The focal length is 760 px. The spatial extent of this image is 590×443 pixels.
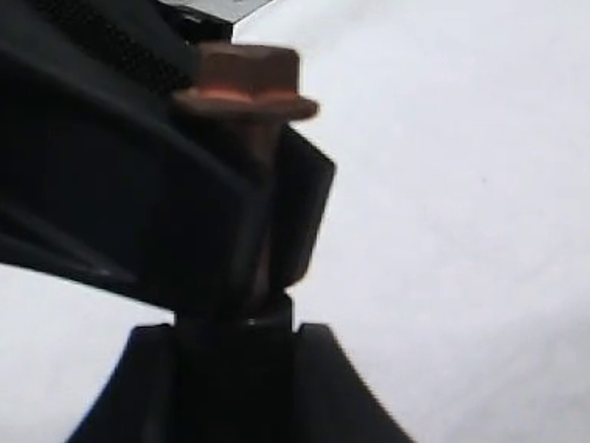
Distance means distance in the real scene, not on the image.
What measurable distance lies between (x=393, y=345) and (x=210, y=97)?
28.9 cm

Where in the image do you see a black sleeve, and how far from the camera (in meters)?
(227, 434), 0.106 meters

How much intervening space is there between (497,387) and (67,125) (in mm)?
273

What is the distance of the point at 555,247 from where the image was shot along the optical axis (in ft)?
1.227

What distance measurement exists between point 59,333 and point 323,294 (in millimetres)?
158

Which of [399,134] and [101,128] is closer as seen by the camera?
[101,128]

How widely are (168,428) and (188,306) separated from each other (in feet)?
0.052

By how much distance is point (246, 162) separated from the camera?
9.8 cm

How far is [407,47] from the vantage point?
0.484 meters

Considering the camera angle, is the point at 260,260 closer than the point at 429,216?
Yes

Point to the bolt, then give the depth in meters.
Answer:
(246, 94), 0.094 meters

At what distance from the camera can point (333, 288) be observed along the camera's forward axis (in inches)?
15.64

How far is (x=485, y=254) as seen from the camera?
0.382m

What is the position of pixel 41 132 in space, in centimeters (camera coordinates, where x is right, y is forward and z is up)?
(-4.0, 11.8, 1.4)

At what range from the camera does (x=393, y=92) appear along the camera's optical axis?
46.5 cm

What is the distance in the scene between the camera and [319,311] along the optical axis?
391mm

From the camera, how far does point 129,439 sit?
0.085 m

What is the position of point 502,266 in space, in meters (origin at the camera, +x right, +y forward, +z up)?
(0.098, 0.376, -0.021)

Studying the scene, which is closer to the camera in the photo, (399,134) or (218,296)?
(218,296)
